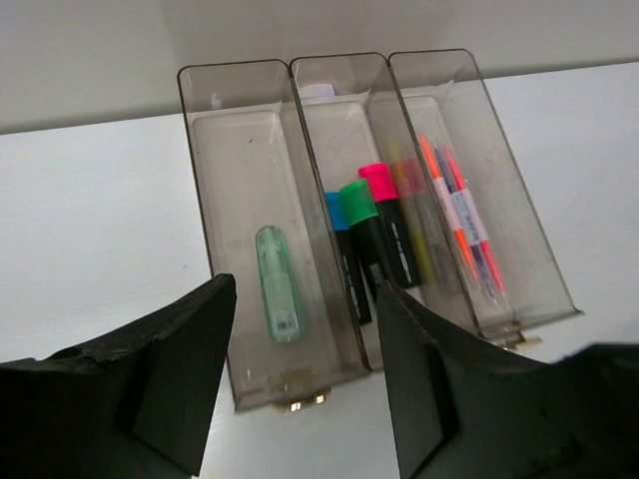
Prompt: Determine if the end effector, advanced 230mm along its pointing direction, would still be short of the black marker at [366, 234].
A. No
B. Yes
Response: A.

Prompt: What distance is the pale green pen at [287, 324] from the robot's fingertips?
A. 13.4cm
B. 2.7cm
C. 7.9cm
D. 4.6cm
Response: A.

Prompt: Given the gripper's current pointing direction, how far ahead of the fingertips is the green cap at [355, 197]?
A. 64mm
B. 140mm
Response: B.

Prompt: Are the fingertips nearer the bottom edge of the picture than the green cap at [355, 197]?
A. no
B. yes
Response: B.

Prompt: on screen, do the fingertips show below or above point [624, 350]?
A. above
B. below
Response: A.

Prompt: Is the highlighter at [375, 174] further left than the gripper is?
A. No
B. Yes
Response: A.

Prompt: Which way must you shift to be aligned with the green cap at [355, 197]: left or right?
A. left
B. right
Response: B.

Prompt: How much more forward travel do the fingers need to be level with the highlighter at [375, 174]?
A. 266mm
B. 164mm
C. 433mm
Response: B.

